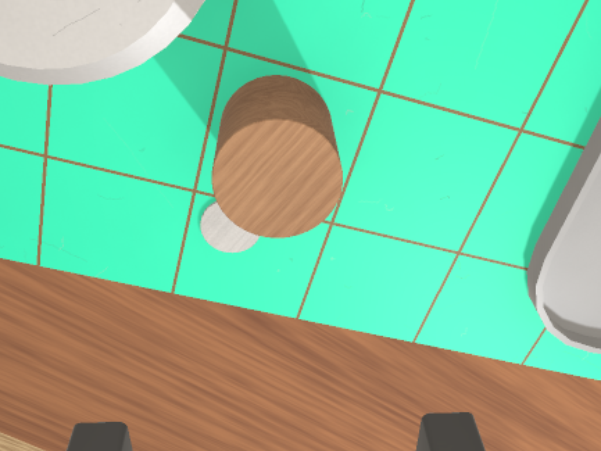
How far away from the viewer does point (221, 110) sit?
9.58 inches

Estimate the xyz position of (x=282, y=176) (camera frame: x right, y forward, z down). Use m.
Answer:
(-0.006, 0.209, -0.016)

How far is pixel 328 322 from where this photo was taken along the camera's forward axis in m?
0.30

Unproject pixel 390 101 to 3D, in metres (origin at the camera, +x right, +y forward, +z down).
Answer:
(0.034, 0.244, -0.046)

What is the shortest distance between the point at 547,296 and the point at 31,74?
245 mm

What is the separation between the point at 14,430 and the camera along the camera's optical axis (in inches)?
12.80

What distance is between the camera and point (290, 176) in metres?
0.21

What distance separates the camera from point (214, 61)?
0.23 meters

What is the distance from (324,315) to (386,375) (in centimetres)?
5.1

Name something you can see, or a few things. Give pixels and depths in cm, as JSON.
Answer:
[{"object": "coin", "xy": [224, 232], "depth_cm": 26.7}, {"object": "cylinder", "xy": [276, 158], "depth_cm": 20.6}]

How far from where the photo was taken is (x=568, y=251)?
278 mm

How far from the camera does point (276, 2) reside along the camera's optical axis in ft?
0.74

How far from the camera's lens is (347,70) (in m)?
0.24
